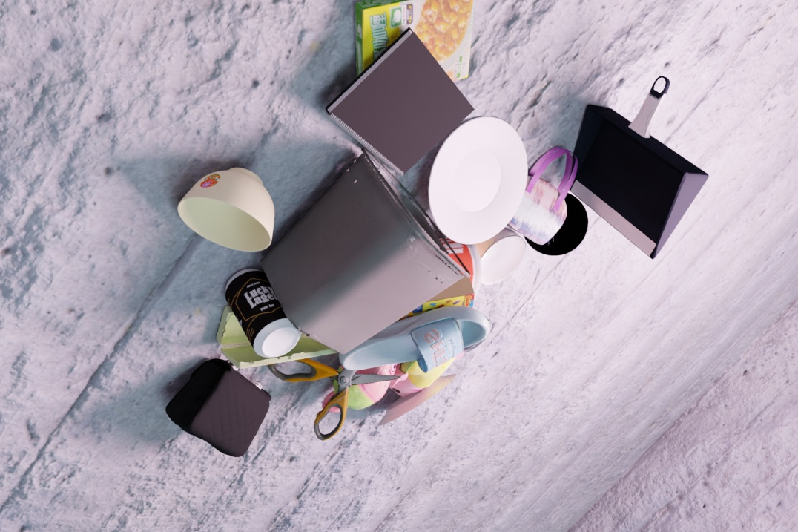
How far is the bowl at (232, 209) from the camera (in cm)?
85.7
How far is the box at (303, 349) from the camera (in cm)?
107.2
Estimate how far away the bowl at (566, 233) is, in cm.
129.3
